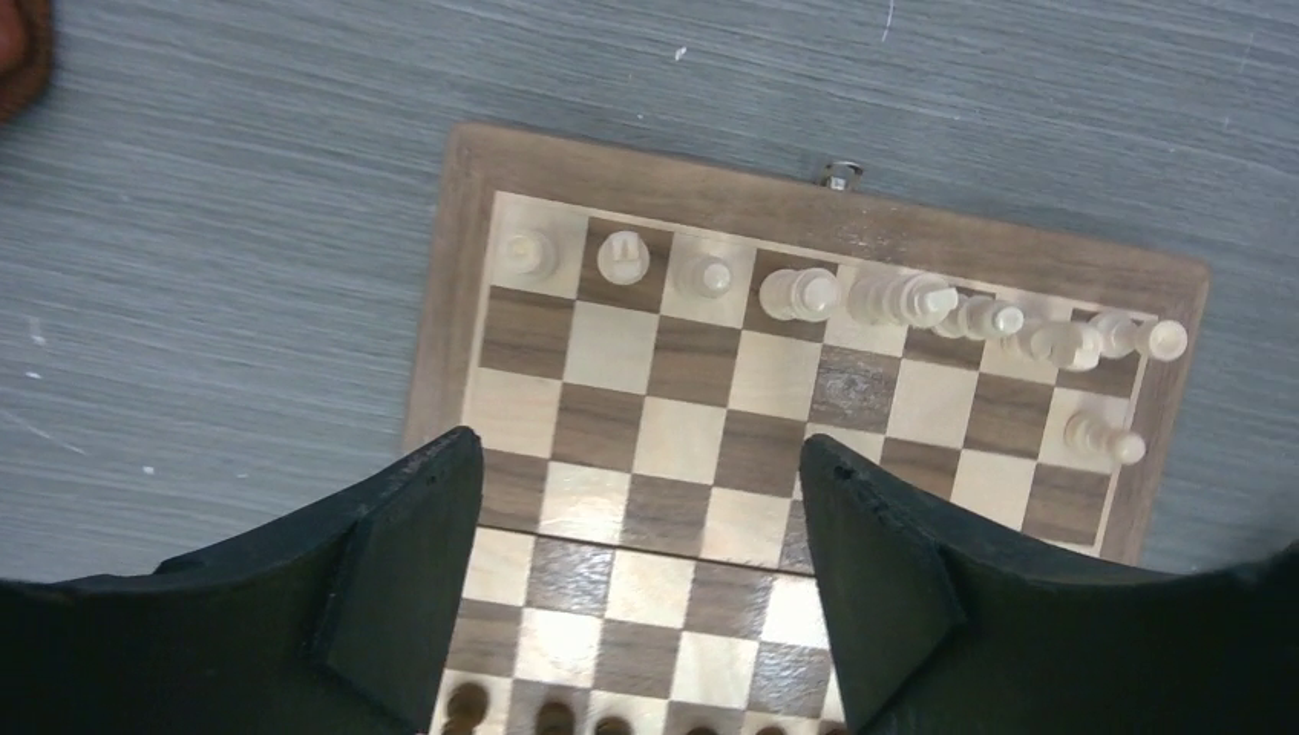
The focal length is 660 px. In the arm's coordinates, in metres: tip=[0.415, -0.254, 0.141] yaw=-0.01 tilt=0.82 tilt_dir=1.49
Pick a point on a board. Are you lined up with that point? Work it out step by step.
Board: pixel (642, 394)
Spot straight below the gripper: (622, 405)
Gap right in the picture: about 0.008 m
Gap up in the picture: about 0.004 m
Picture right, in the arm's axes = (cos(yaw), sin(yaw)) = (cos(-0.01), sin(-0.01)) = (1.000, -0.010)
Picture up, in the arm's axes = (-sin(yaw), cos(yaw)) = (0.010, 1.000)
Move = gap right * picture right + gap up * picture up = 0.008 * (1.000, -0.010) + 0.004 * (0.010, 1.000) = (0.008, 0.004) m
Target = tip + move = (0.415, -0.254) + (0.008, 0.004) = (0.423, -0.250) m
Length of the move = sqrt(0.008^2 + 0.004^2) = 0.009 m
Lined up (within 0.02 m)? 0.009 < 0.02, so yes
